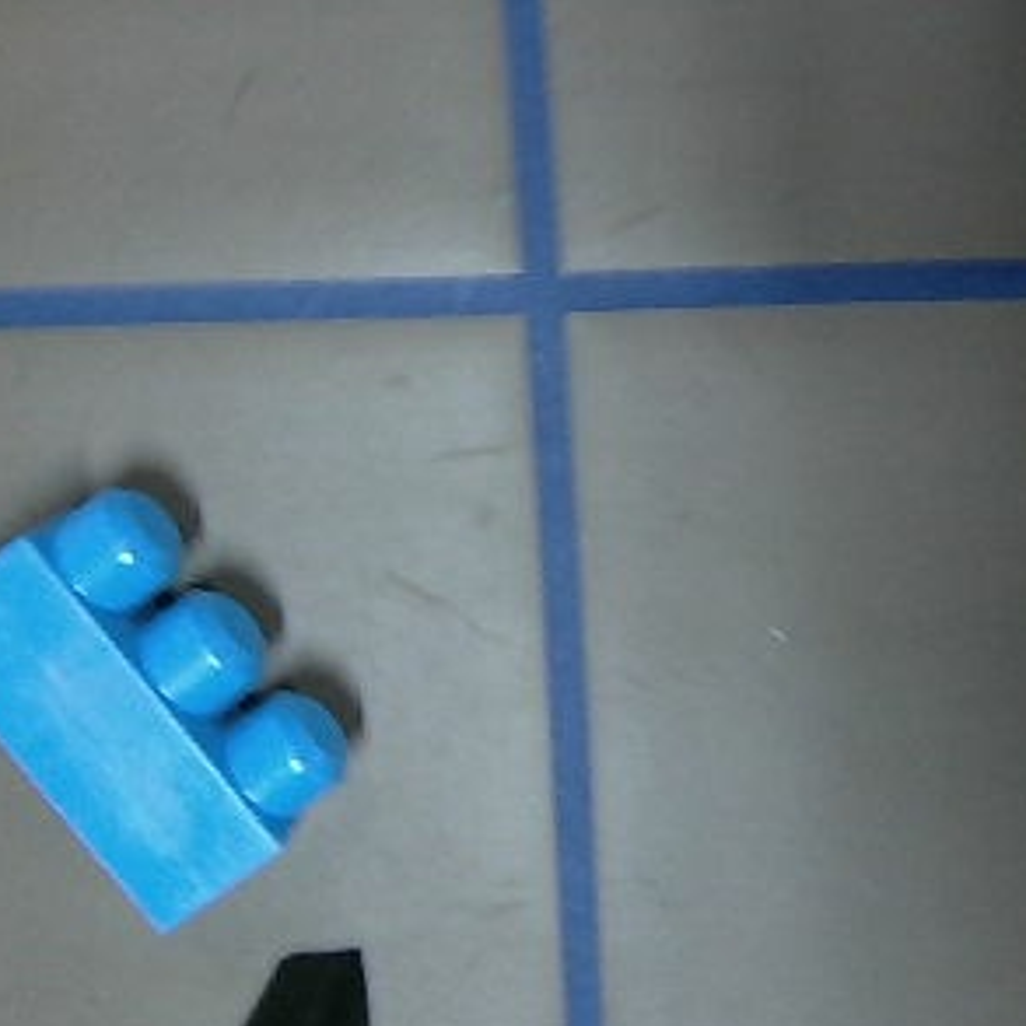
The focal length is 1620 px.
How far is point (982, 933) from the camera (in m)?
0.390
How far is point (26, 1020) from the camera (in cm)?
39.2
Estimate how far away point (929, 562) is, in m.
0.377
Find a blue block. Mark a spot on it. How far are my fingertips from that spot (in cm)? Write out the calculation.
Where the fingertips would meet: pixel (874, 963), depth ≈ 16.0 cm
Blue block: pixel (113, 681), depth ≈ 37.0 cm
Ahead = object depth - fingertip depth = 37.0 - 16.0 = 21.0 cm
Right of the fingertips ≈ -15.7 cm
Down from the fingertips ≈ 1.1 cm
Distance = √(ahead² + right² + down²) = √(21.0² + (-15.7)² + 1.1²) = 26.2 cm
